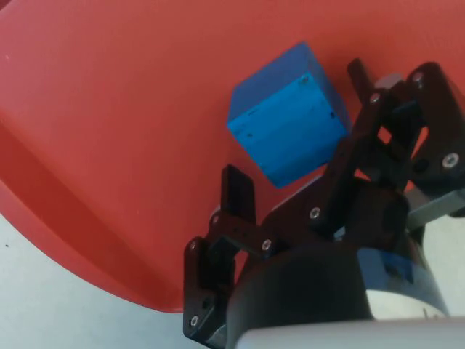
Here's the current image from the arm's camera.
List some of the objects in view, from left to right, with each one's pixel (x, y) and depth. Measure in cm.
- red plastic tray: [115, 143]; 28.9 cm
- blue cube: [289, 118]; 21.2 cm

